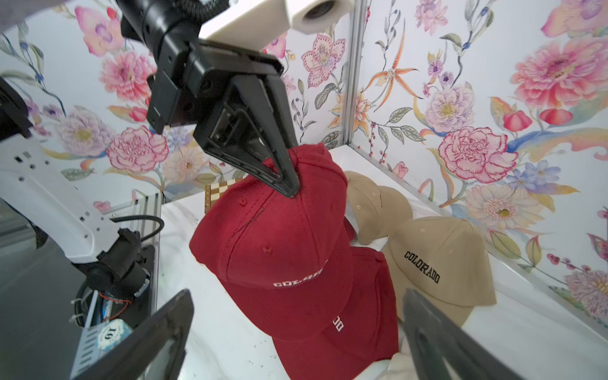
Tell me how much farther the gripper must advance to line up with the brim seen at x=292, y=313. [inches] That'd be 3.2 in.
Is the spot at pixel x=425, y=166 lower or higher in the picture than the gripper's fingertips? In the picture, the spot at pixel x=425, y=166 appears higher than the gripper's fingertips.
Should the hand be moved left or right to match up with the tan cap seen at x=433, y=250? From what I can see, right.
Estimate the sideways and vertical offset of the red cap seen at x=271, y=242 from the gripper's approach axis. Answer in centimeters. Aligning the claw with the red cap seen at x=271, y=242 in the end effector's frame takes 2.1 cm left and 2.2 cm down.
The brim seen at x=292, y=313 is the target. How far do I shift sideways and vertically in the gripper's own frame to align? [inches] To center the brim seen at x=292, y=313 on the tool axis, the gripper moves 0.2 in left and 5.1 in down.
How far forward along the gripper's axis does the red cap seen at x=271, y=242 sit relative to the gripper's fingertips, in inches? 2.5 in forward.
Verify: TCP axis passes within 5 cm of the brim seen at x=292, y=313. No
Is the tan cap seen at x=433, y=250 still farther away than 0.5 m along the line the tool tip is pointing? No
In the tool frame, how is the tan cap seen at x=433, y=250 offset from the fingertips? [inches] In the end effector's own frame, reaching the tan cap seen at x=433, y=250 takes a move of 10.1 in right, 7.7 in down and 9.6 in forward.
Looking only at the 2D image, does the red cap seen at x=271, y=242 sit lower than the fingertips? No.
